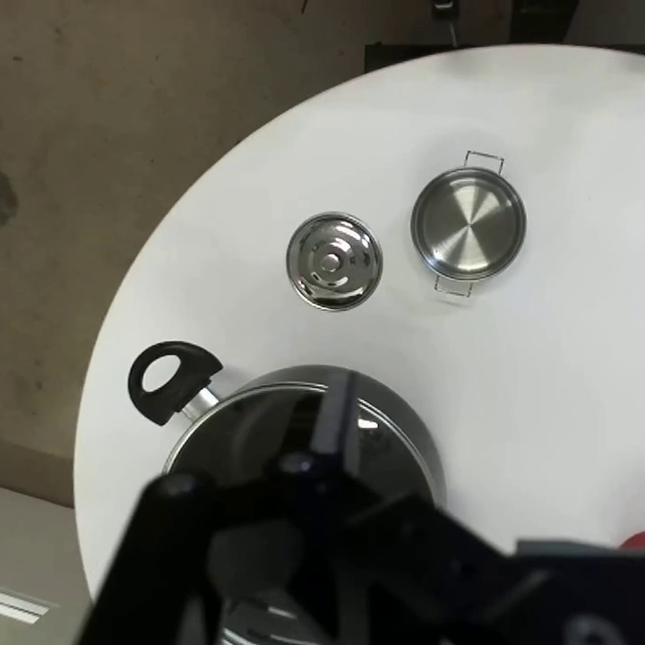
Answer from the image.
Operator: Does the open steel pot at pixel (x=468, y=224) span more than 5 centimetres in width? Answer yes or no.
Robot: yes
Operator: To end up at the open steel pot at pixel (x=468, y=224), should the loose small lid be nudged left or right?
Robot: right
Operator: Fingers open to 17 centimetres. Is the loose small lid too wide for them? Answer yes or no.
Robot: no
